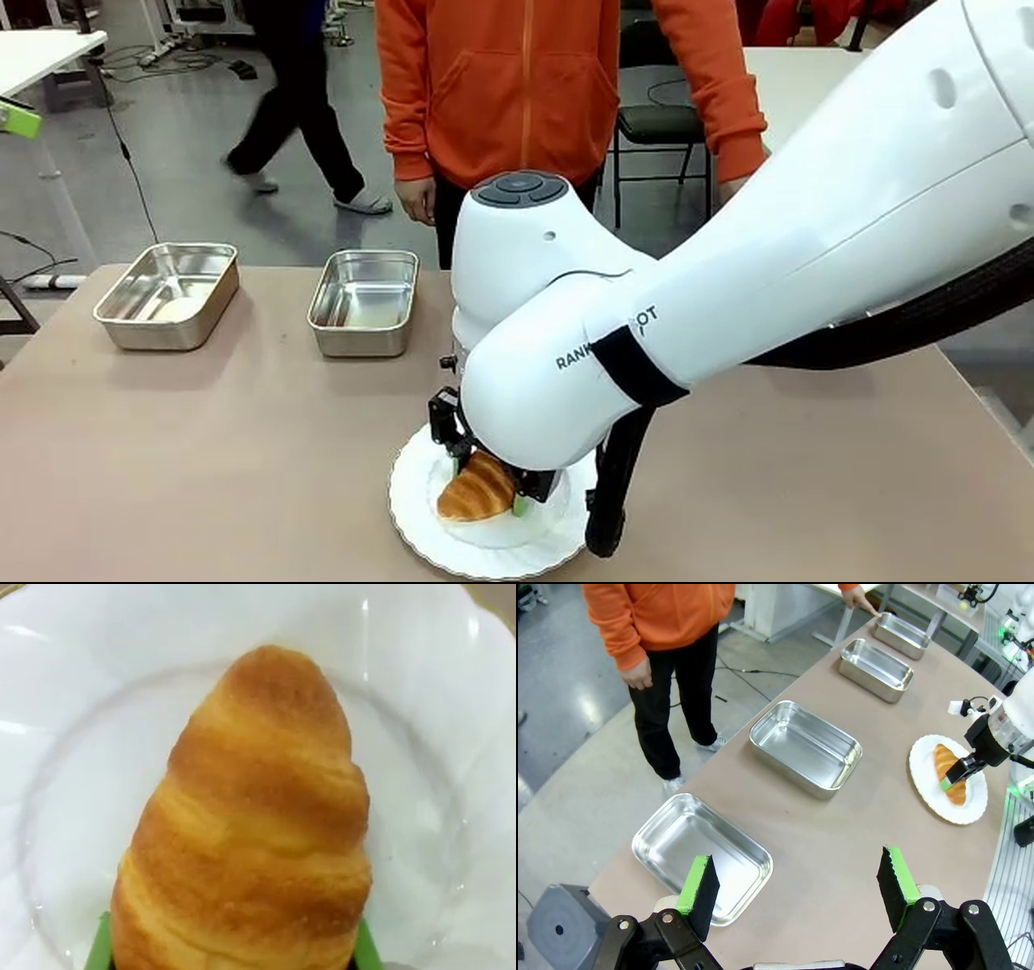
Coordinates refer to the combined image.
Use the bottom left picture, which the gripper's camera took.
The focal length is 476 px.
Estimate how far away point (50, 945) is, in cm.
15.8
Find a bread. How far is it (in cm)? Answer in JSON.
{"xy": [242, 858], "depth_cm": 9.4}
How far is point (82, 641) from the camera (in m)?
0.11
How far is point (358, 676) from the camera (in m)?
0.11
